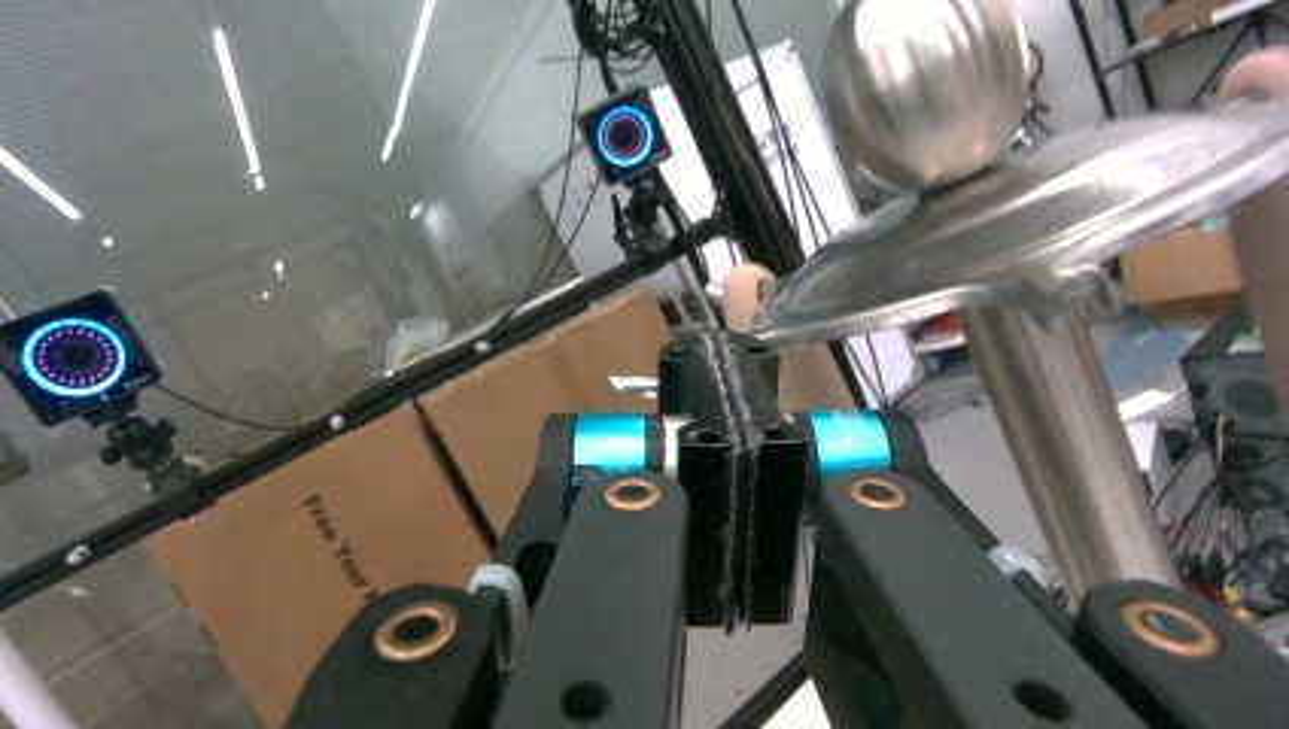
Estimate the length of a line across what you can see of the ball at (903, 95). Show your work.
Physical size ≈ 3.1 cm
Edge pixels: (825, 95), (1026, 95)
Apparent size = 1026 − 825 = 201 px
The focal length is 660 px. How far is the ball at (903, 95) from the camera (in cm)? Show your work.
Depth = focal length × physical size / apparent size = 660 × 3.1 / 201 = 10.2 cm
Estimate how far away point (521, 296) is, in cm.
291.3
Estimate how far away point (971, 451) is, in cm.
210.5
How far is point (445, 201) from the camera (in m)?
2.782
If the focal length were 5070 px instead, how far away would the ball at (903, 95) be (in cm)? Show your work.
Depth = focal length × physical size / apparent size = 5070 × 3.1 / 201 = 78.2 cm
